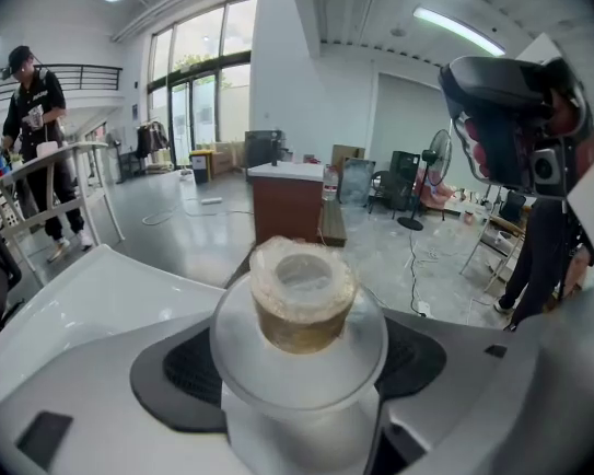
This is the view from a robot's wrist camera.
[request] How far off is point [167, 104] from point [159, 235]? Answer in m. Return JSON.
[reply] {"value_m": 4.4}
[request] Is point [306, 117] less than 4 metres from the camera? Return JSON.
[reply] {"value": true}
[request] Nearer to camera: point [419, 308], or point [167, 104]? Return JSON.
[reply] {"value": "point [419, 308]"}
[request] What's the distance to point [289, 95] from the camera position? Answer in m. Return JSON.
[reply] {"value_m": 2.4}
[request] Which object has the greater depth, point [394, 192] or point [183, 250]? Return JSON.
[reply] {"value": "point [394, 192]"}
